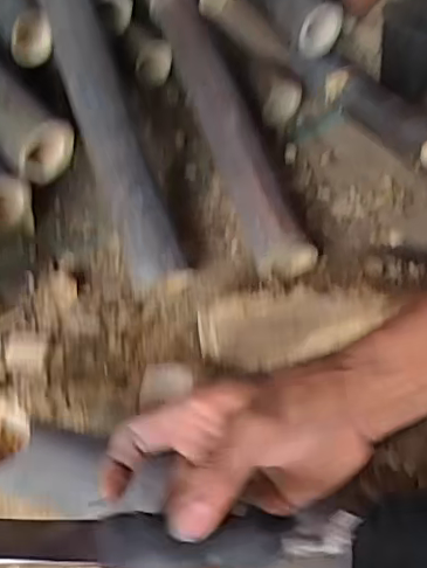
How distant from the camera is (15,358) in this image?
72.9 cm

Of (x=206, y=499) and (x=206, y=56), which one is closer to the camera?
(x=206, y=499)

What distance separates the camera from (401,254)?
2.701 feet

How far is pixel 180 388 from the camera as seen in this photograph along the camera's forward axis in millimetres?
659

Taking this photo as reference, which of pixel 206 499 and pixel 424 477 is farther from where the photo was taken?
pixel 424 477

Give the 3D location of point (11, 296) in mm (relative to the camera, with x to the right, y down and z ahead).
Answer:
(-249, 14, 801)

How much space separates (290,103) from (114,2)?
29.9cm

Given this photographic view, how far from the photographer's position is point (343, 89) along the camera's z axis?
0.994 m

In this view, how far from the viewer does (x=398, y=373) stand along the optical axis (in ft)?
1.267

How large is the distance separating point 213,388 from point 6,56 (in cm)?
70.0

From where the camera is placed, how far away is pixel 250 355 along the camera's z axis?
0.710 meters

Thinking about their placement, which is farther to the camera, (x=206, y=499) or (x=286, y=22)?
(x=286, y=22)

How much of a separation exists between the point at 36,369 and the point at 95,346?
6.9cm

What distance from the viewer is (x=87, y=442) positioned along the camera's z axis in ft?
1.821

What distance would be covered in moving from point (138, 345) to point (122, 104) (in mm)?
360

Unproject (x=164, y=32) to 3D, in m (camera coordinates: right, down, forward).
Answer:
(-0.073, -0.373, 0.957)

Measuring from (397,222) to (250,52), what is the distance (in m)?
0.343

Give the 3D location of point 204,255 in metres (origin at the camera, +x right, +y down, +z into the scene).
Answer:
(-0.012, -0.036, 0.812)

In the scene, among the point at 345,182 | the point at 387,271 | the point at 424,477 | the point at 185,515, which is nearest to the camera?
the point at 185,515

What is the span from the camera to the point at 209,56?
0.944 metres

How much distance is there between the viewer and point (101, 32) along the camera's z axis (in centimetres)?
91.4

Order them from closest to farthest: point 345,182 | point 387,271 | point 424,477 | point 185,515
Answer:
point 185,515 → point 424,477 → point 387,271 → point 345,182

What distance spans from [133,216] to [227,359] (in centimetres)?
19.0
